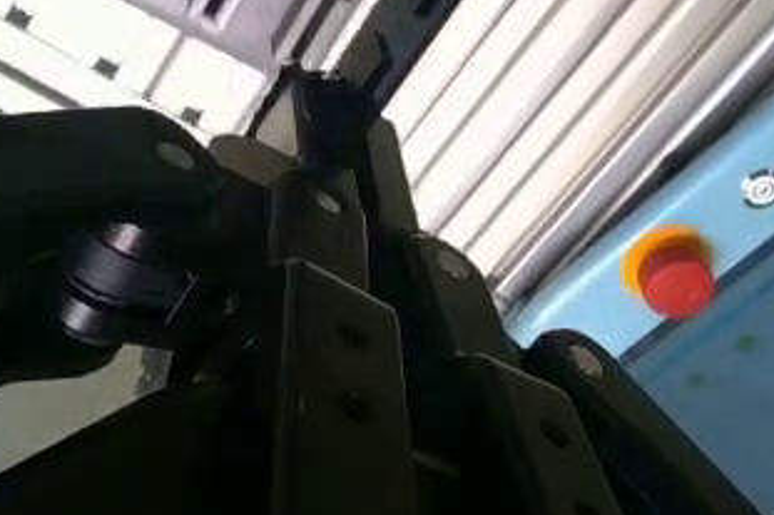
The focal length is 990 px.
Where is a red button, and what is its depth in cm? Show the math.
Position in the image: (675, 274)
Edges: (667, 246), (686, 316)
Size in the image = √((686 − 667)² + (316 − 246)²) = 73 px
Physical size ≈ 3.0 cm
Distance = focal length × physical size / size in the image = 990 × 3.0 / 73 = 40.7 cm
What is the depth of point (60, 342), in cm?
10.6
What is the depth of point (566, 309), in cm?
42.2
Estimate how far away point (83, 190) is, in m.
0.098
